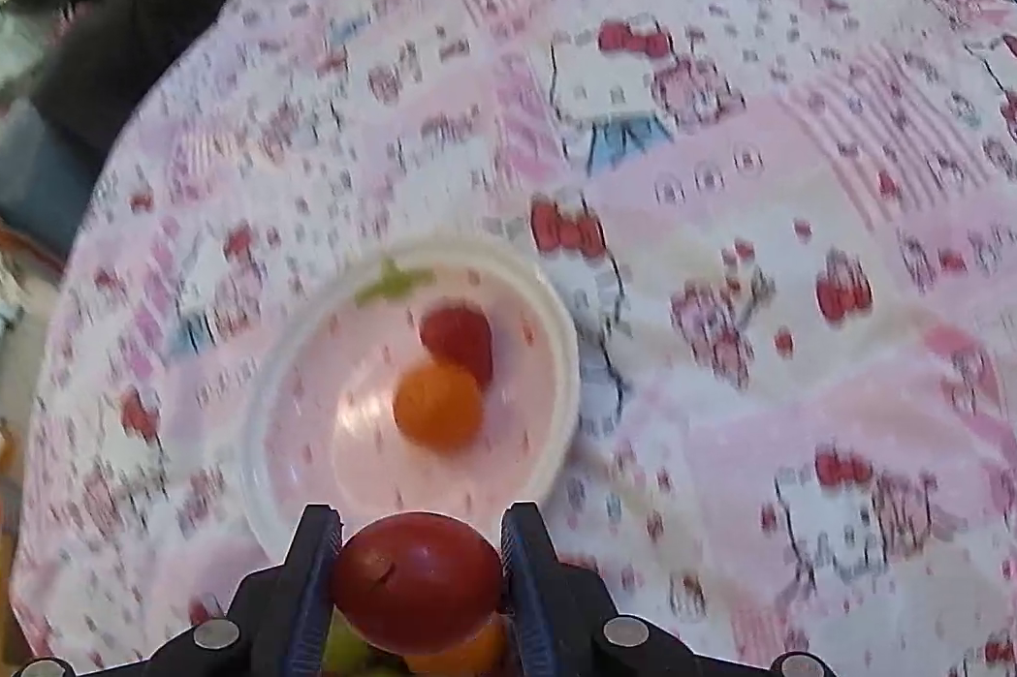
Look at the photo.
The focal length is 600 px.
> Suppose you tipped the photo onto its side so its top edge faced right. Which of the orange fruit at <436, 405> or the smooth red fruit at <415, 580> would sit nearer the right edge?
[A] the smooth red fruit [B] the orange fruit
B
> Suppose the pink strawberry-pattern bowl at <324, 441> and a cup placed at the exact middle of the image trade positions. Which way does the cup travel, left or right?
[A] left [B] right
A
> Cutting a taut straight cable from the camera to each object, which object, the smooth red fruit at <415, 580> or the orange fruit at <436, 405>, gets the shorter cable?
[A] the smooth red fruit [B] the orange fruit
A
